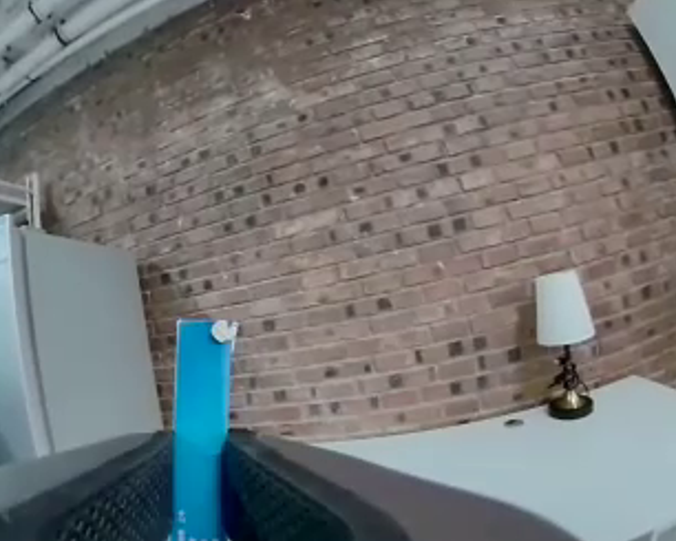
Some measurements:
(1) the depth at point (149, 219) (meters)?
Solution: approx. 1.096 m
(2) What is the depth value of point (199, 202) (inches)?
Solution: approx. 43.1 in
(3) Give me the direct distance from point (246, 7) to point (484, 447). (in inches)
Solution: approx. 67.7 in
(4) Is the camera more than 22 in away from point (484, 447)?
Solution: yes
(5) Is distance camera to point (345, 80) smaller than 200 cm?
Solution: yes
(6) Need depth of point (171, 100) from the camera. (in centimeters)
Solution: approx. 111.7 cm
